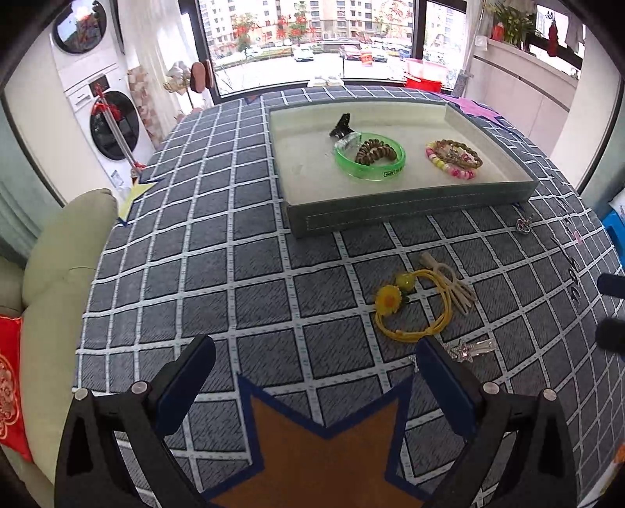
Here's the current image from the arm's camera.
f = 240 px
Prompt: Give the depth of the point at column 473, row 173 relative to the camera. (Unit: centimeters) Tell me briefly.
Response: Maybe 21.3 centimeters.

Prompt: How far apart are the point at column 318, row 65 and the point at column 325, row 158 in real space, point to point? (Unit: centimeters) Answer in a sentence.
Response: The distance is about 195.1 centimeters.

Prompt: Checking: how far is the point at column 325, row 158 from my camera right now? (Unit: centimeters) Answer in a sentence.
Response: That's 23.9 centimeters.

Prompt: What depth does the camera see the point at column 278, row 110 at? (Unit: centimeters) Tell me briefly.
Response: 26.8 centimeters.

